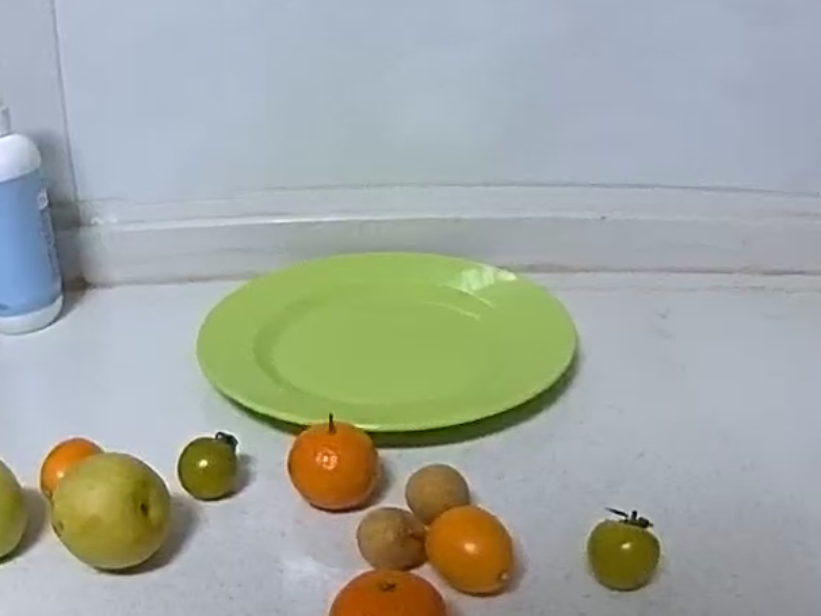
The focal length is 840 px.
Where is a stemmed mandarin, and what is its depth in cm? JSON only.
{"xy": [335, 469], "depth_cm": 36.2}
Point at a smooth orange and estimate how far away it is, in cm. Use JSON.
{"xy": [470, 550], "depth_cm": 32.0}
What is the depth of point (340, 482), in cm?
36.3
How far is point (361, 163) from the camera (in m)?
0.58
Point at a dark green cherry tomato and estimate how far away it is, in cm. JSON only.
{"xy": [209, 466], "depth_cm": 37.4}
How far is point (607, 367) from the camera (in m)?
0.49
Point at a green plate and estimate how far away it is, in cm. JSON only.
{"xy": [389, 344], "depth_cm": 50.4}
